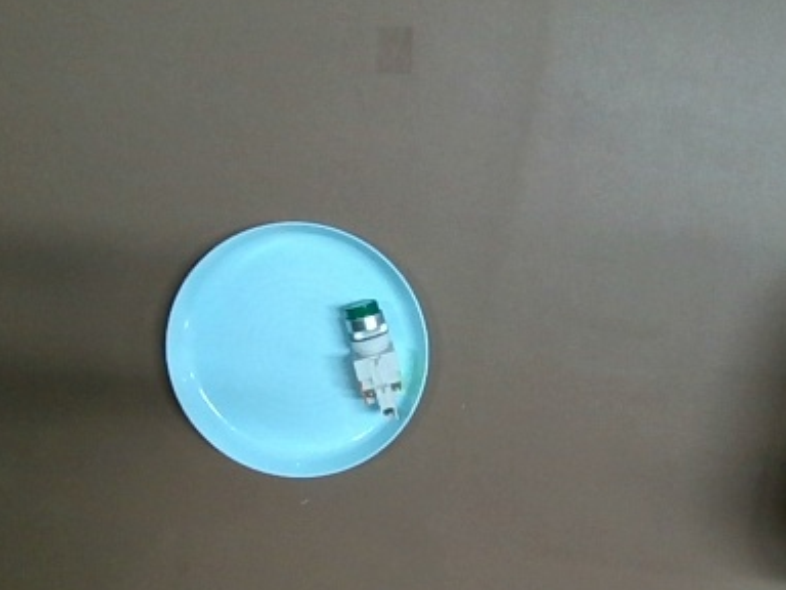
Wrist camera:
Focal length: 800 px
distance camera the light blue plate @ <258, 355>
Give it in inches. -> 22.5
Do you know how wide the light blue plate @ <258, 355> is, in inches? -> 7.3
